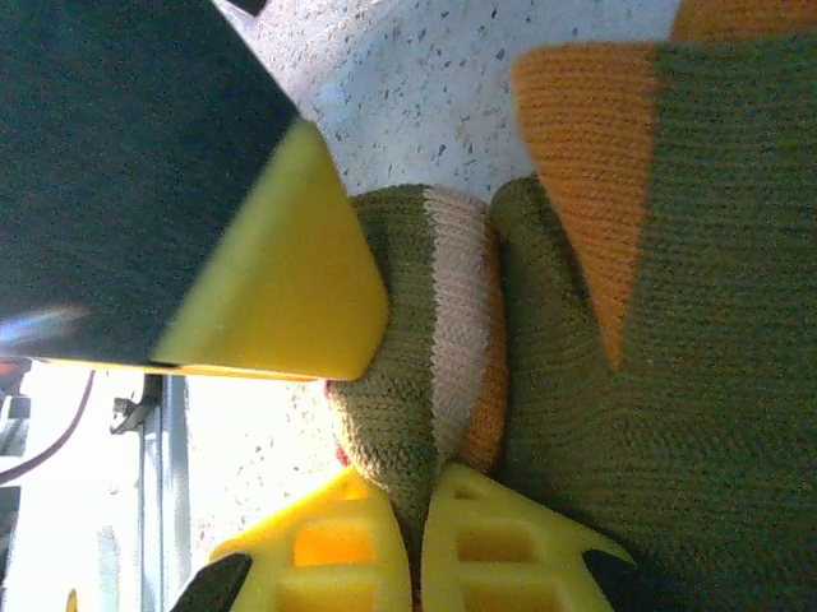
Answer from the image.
Is the list [the roll @ [421, 344], the olive-green sock @ [689, 332]] already sorted by image x from smallest to largest, with x growing rightward? Yes.
Numbering the items starting from the image's right edge, which gets number 1, the roll @ [421, 344] or the olive-green sock @ [689, 332]? The olive-green sock.
